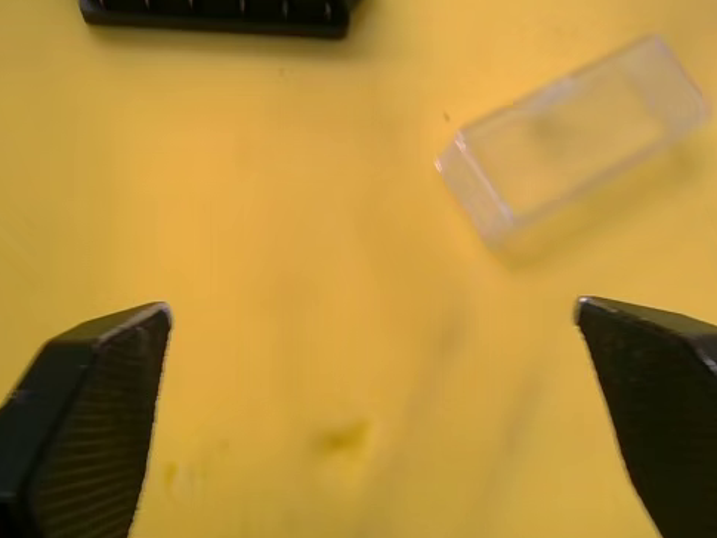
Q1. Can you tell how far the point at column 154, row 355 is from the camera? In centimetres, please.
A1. Approx. 9.3 centimetres.

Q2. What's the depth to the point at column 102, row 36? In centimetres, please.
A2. Approx. 18.8 centimetres.

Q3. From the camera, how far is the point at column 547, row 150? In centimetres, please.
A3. Approx. 19.3 centimetres.

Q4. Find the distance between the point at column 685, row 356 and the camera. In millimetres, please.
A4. Approx. 75 millimetres.

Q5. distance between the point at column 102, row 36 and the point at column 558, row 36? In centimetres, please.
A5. Approx. 15.9 centimetres.

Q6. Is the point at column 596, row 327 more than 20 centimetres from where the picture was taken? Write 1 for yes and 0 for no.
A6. 0

